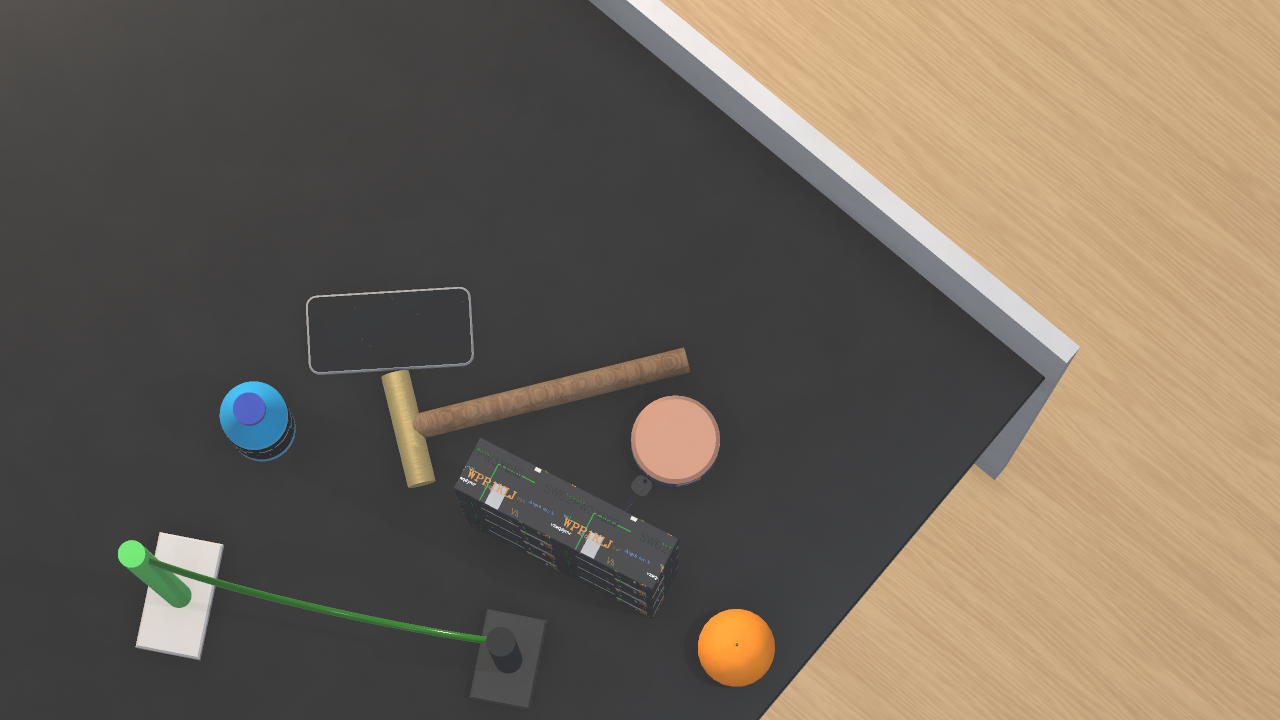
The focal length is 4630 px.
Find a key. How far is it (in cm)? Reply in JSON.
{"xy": [638, 490], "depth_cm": 444.1}
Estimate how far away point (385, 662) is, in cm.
442.2
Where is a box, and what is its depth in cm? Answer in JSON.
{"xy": [567, 528], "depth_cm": 413.4}
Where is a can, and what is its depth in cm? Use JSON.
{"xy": [675, 441], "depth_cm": 441.5}
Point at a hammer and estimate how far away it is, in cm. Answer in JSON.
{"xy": [508, 404], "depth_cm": 443.1}
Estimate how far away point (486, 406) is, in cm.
443.1
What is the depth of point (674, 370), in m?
4.438
